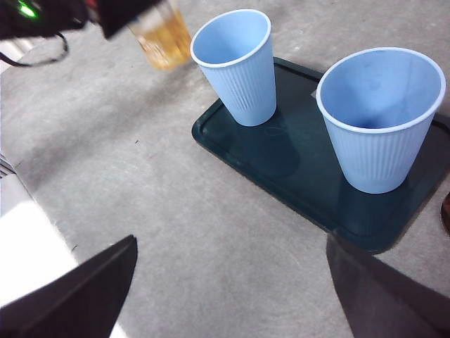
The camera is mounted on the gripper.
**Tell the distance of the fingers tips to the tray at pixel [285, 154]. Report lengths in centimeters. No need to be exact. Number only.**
24

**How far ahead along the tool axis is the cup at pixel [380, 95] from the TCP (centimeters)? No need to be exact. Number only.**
17

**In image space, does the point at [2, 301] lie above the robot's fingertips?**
no

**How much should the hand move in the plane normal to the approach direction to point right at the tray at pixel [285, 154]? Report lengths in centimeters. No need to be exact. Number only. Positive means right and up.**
[6, -4]

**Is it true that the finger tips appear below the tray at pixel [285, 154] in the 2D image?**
yes

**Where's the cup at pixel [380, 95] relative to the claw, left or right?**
right

